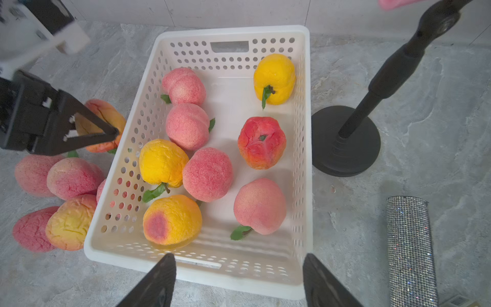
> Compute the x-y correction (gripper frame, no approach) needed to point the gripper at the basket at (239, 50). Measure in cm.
left 0.1 cm, up 11.7 cm
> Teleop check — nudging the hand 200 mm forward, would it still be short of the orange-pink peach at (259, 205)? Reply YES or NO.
NO
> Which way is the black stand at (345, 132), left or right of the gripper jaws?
right
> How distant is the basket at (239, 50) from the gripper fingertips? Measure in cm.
32.6 cm
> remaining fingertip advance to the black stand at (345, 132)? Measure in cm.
18.2 cm
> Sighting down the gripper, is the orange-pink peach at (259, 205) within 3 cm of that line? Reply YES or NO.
NO
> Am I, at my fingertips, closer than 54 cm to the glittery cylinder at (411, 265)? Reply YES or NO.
YES
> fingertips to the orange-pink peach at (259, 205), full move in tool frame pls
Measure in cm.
right 2.4 cm, down 4.7 cm, forward 10.0 cm
